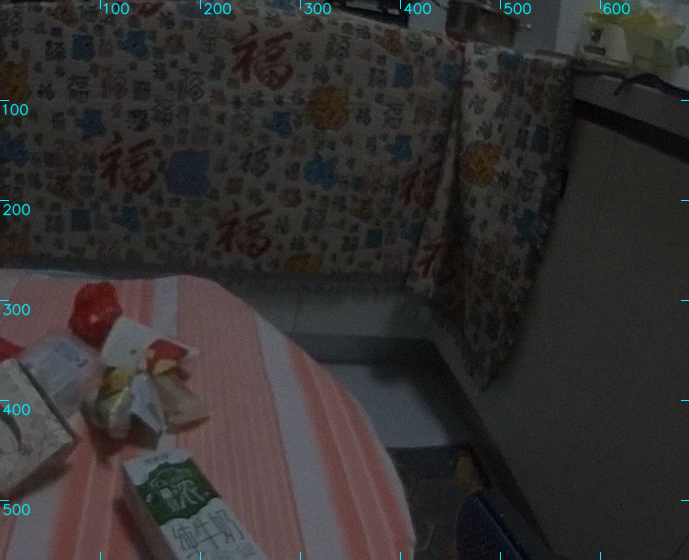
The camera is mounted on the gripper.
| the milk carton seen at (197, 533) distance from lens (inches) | 11.7 |
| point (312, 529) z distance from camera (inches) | 14.2 |
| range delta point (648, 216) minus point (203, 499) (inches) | 16.6 |
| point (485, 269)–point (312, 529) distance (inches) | 31.3 |
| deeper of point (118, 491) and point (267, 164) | point (267, 164) |
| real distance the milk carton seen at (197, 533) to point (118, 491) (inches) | 3.6 |
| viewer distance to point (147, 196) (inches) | 42.1 |
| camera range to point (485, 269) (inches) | 42.6 |
